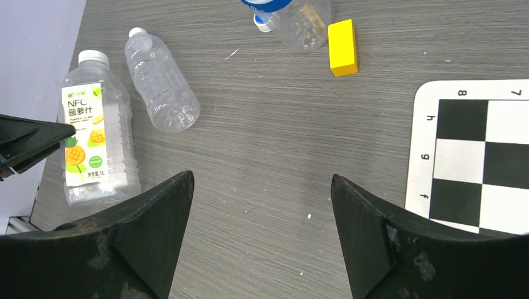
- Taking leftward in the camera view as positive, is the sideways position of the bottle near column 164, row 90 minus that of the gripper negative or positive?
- positive
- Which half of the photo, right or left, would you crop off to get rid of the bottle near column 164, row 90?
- left
